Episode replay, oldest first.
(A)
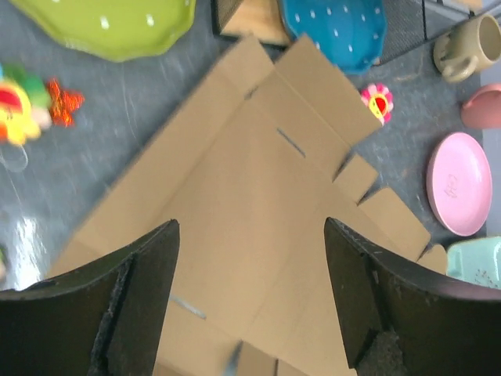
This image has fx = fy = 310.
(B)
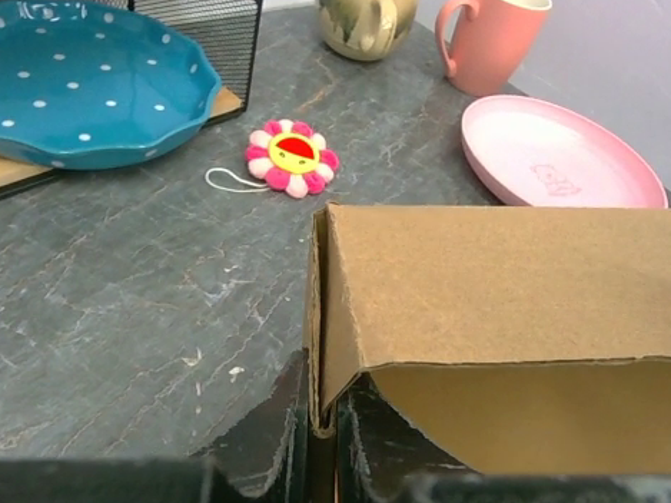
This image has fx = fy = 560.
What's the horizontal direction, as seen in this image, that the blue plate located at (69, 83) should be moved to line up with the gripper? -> Right.
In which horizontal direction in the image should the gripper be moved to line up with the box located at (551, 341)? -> Right.
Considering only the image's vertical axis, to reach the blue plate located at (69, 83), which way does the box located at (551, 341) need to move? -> Up.
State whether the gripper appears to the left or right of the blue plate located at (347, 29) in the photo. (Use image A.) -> Left.
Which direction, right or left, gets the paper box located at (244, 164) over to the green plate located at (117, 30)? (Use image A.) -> Left.
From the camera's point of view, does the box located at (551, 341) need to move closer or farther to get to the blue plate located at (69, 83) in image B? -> Farther.
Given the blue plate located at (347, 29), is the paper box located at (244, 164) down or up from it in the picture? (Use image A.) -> Down.
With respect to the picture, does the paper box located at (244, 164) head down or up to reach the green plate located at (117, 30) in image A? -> Up.
